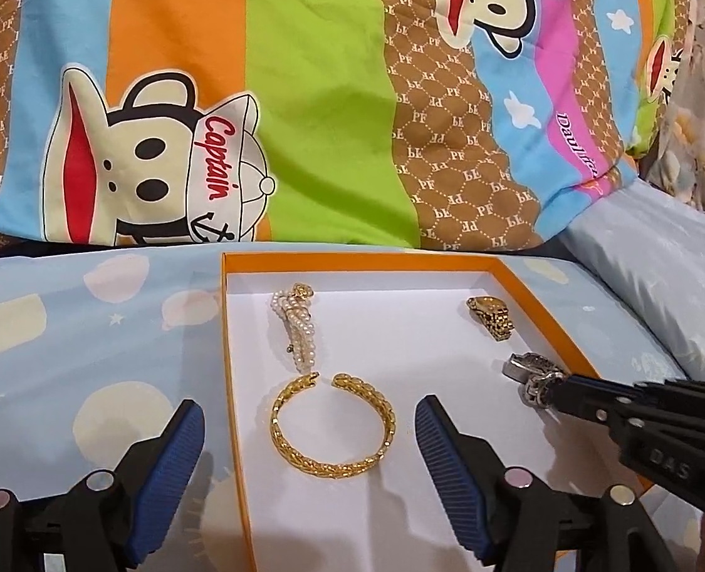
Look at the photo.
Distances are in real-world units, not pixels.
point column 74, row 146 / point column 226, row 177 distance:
14.5 cm
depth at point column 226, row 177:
31.6 cm
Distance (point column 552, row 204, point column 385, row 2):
29.6 cm
